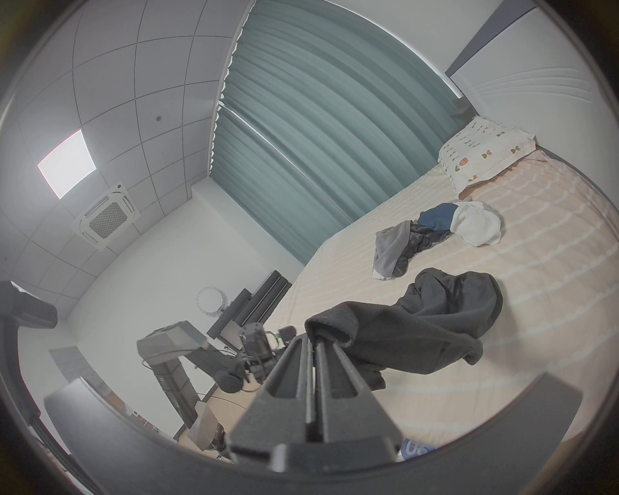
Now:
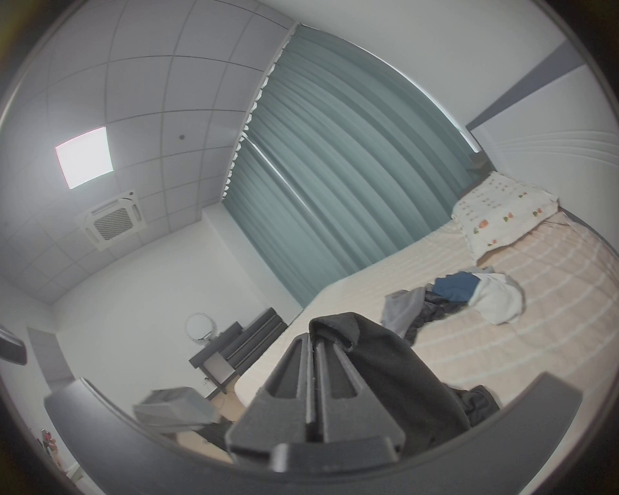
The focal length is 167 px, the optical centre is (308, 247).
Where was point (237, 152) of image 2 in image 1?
[216, 122]
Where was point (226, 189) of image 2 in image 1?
[212, 161]
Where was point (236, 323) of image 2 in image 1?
[244, 290]
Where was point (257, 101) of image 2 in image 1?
[230, 68]
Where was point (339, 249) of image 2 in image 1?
[332, 203]
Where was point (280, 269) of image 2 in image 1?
[278, 232]
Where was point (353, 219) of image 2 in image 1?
[343, 172]
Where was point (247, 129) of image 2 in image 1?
[223, 97]
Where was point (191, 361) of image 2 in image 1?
[208, 333]
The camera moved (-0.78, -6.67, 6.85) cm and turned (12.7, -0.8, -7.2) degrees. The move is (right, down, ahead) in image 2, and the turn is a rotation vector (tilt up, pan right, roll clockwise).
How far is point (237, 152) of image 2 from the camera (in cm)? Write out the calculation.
Match in image 1: (216, 122)
Lens distortion: too large to triangulate
Depth ≈ 238.2 cm
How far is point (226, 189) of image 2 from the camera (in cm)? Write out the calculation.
Match in image 1: (212, 161)
Lens distortion: too large to triangulate
Depth ≈ 300.5 cm
